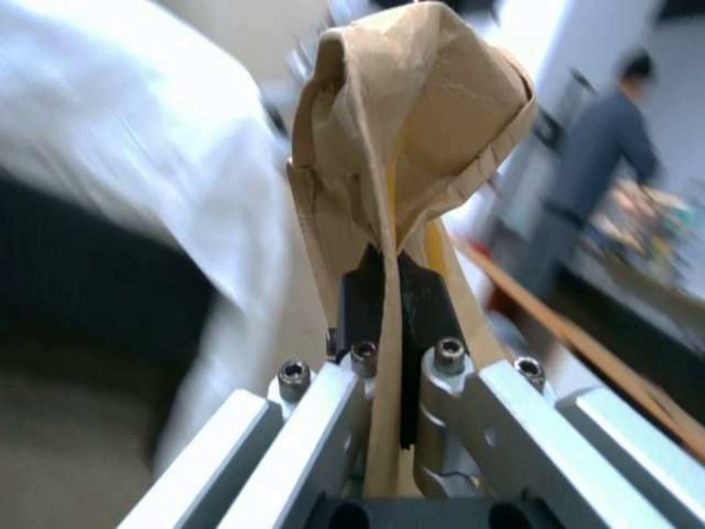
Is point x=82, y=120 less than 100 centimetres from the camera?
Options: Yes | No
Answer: Yes
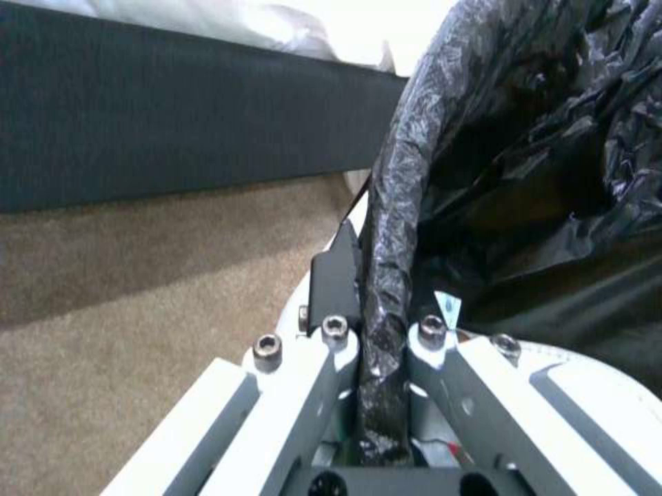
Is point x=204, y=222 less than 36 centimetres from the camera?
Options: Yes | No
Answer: No
